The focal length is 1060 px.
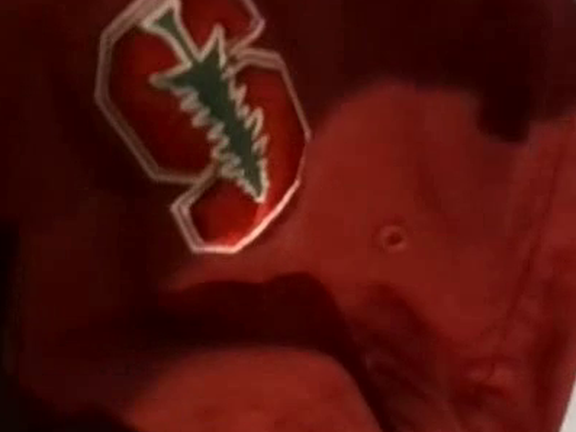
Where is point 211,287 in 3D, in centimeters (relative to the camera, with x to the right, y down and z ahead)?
(-1.3, 1.2, 18.0)

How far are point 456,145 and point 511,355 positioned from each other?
3.9 cm

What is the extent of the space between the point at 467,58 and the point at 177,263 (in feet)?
0.210

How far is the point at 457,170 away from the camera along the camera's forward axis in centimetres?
19.5

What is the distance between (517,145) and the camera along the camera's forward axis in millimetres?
198

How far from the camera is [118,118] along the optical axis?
172mm

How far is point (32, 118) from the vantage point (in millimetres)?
168

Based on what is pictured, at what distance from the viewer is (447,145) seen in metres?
0.194

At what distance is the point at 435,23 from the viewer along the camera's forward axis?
194 millimetres

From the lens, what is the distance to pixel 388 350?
0.190 m

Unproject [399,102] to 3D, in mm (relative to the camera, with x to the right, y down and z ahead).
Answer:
(19, -20, 192)

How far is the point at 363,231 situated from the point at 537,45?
4.6 centimetres

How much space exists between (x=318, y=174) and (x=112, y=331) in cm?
4.5

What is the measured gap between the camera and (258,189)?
0.181 m

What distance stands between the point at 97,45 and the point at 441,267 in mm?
72

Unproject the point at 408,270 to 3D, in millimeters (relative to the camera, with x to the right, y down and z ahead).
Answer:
(20, 9, 191)

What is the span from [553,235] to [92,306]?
8.4 cm

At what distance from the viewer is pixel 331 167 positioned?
187 mm
